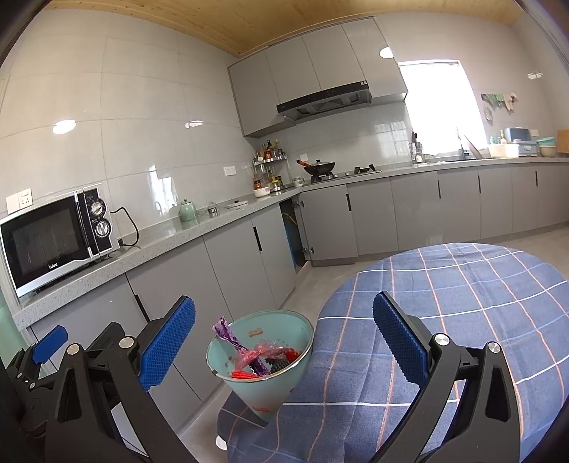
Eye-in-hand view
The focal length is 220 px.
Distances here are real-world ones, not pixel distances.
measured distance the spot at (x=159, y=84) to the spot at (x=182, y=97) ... 0.9 feet
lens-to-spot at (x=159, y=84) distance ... 4.0 feet
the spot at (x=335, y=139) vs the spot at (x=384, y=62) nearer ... The spot at (x=384, y=62)
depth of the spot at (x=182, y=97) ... 4.8 feet
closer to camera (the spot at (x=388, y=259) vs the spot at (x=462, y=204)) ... The spot at (x=388, y=259)
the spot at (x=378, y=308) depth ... 0.3 feet
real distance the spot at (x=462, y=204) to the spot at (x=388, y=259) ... 5.0 feet
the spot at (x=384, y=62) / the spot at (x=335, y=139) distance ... 3.4 feet
